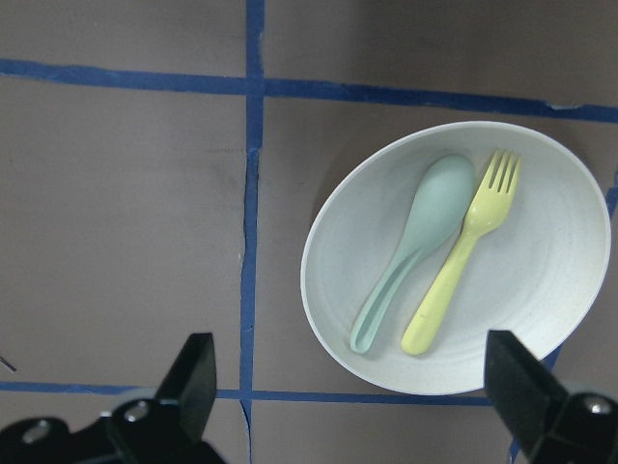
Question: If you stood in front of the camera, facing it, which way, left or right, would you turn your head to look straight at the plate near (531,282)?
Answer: Left

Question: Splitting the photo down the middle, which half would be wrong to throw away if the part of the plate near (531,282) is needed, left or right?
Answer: Right

